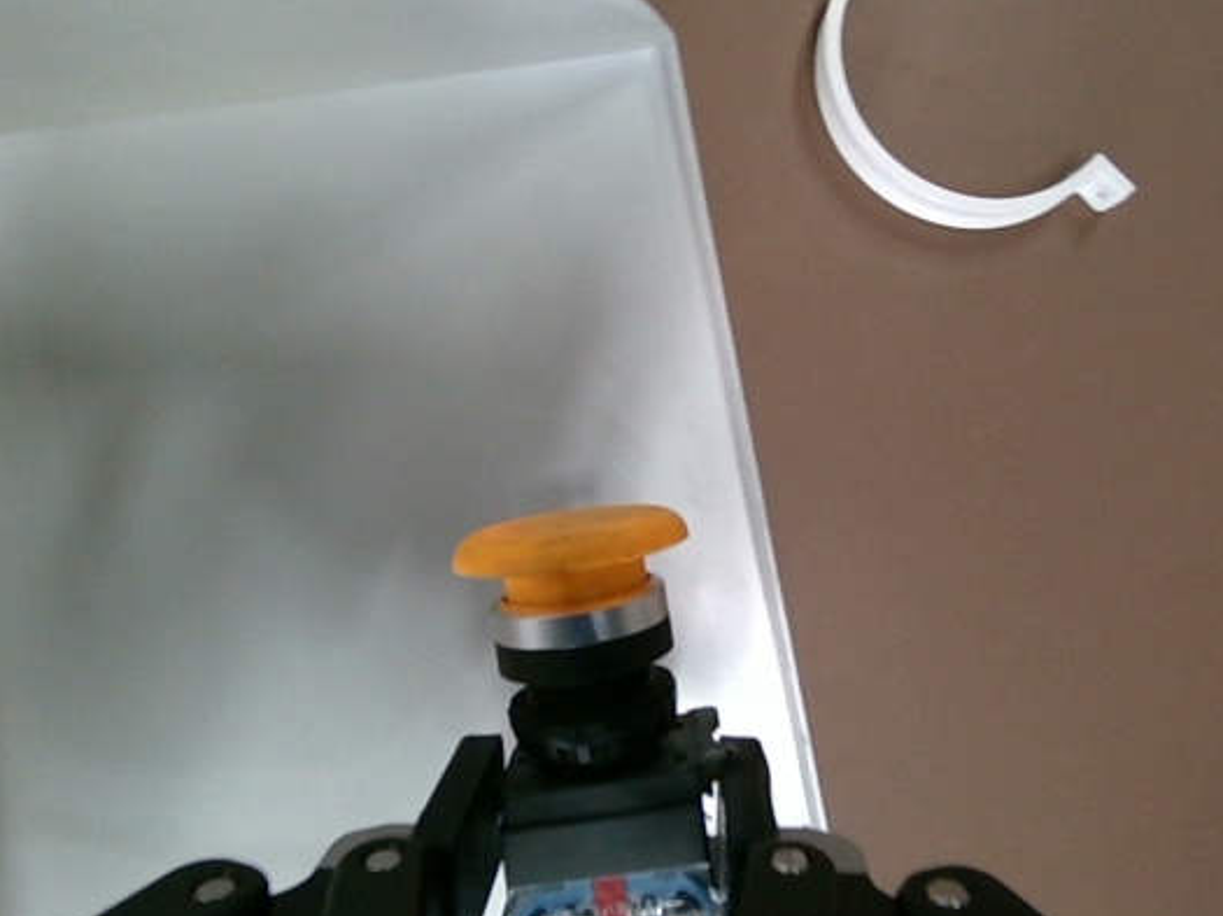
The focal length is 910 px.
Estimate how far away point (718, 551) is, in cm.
22.0
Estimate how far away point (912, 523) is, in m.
0.439
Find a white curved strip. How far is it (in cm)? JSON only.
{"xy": [1100, 182], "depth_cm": 44.1}
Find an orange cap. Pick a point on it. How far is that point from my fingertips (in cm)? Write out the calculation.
Where the fingertips would meet: at (614, 793), depth: about 16.4 cm
Orange cap: at (571, 560), depth: about 15.0 cm
Forward = object depth - fingertip depth = 15.0 - 16.4 = -1.4 cm
Right of the fingertips: about -0.6 cm
Down from the fingertips: about -4.4 cm
Total distance = sqrt(forward^2 + right^2 + down^2) = sqrt((-1.4)^2 + (-0.6)^2 + (-4.4)^2) = 4.7 cm
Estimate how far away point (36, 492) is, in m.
0.204
